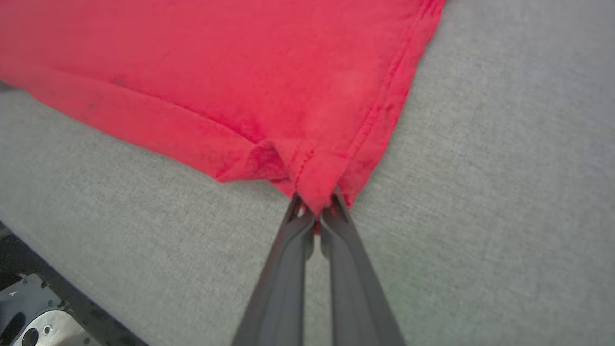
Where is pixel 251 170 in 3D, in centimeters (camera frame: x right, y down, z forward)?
(-3.1, -0.2, 14.2)

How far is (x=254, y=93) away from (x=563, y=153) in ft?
0.625

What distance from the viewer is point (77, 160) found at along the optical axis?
0.162 meters

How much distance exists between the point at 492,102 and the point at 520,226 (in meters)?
0.076

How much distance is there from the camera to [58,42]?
18.3 centimetres

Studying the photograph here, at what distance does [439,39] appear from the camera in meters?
0.169

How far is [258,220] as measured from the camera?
14.2 centimetres

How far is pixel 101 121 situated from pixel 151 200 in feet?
0.221

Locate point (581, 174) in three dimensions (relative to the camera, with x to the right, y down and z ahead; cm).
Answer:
(15.9, 0.1, 13.7)

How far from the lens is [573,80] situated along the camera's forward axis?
6.18 inches

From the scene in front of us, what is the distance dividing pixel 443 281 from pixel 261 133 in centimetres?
12.8

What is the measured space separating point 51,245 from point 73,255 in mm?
18

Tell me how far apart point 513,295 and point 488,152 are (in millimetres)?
77

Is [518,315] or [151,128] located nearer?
[518,315]

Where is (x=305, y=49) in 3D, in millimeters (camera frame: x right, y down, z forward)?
(-1, -82, 167)

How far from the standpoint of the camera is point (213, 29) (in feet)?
0.574

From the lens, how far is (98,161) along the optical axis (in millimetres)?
161

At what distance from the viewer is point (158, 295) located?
0.138 m

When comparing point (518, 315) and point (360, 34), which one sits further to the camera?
point (360, 34)

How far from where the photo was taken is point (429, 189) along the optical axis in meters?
0.139
